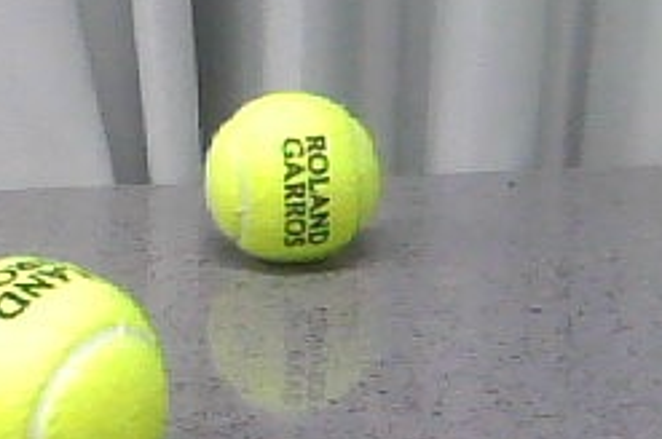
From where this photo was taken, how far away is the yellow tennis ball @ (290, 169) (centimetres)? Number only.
49.3
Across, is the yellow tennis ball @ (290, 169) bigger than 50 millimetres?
yes
